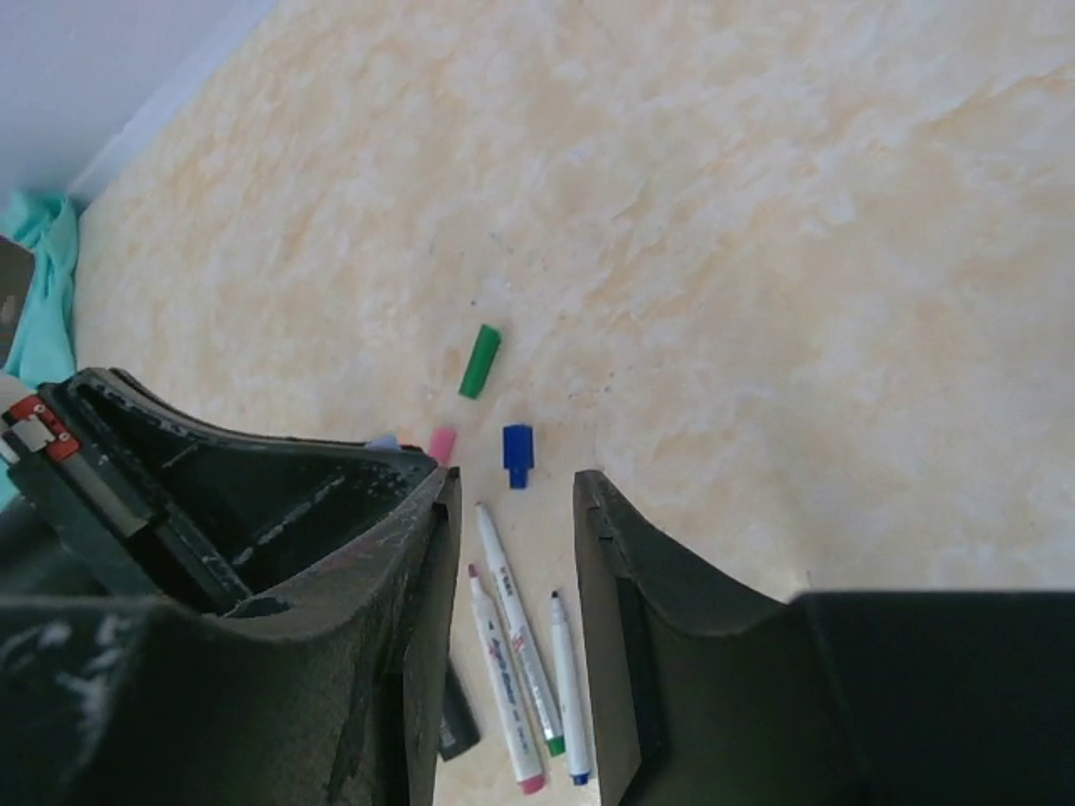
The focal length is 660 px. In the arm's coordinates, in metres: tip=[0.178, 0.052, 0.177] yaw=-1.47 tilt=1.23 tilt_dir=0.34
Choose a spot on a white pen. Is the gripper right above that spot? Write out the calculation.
White pen: pixel (521, 633)
Where the gripper would land: (743, 547)
Gap right in the picture ~ -0.112 m
Gap up in the picture ~ -0.038 m
Picture right, in the arm's axes = (cos(yaw), sin(yaw)) = (cos(-1.47), sin(-1.47)) = (0.101, -0.995)
Picture up, in the arm's axes = (-sin(yaw), cos(yaw)) = (0.995, 0.101)
Move = gap right * picture right + gap up * picture up = -0.112 * (0.101, -0.995) + (-0.038) * (0.995, 0.101) = (-0.049, 0.108) m
Goal = tip + move = (0.178, 0.052) + (-0.049, 0.108) = (0.129, 0.160) m
Length of the move = sqrt((-0.049)**2 + 0.108**2) = 0.119 m
Lined up (within 0.02 m)? 0.119 >= 0.02, so no
